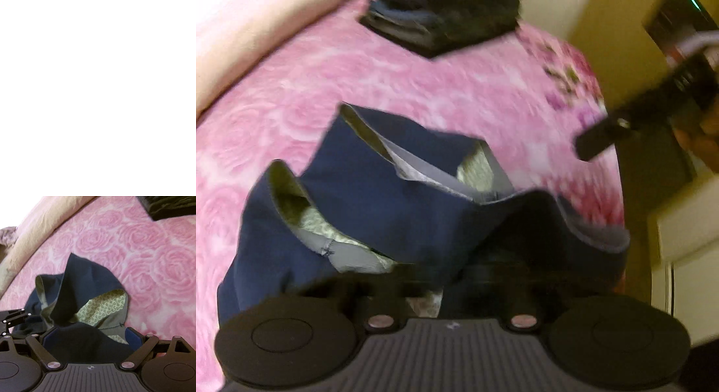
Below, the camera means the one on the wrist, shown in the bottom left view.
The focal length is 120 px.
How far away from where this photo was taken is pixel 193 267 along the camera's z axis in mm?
201

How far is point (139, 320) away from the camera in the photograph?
23.7cm

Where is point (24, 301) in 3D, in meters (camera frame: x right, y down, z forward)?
(-0.354, 0.033, 0.534)

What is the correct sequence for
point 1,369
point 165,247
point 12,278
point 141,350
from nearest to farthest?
point 1,369, point 141,350, point 165,247, point 12,278

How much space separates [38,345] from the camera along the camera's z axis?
7.1 cm

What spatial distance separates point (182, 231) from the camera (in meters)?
0.231

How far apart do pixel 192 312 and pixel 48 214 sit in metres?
0.676

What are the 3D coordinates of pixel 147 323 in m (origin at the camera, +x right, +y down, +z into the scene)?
(0.096, 0.057, 0.226)

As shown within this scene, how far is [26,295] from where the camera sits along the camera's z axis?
52.8 cm

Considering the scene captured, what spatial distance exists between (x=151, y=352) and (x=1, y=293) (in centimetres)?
95.9

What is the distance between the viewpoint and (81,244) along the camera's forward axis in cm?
40.3

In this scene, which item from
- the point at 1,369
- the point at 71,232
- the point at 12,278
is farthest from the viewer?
the point at 12,278

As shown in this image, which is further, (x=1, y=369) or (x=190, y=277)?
(x=190, y=277)

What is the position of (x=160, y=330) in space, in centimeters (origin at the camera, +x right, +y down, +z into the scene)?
(11.7, 6.7, 20.8)

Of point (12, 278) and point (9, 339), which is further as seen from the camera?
point (12, 278)

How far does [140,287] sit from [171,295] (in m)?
0.068

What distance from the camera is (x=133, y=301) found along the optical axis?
25.4cm

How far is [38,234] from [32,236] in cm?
3.9

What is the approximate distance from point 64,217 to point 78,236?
20.3 centimetres

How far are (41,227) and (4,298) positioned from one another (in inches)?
22.33

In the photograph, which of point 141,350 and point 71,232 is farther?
point 71,232

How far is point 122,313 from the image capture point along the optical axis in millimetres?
250

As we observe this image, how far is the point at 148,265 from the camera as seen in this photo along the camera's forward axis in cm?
25.8
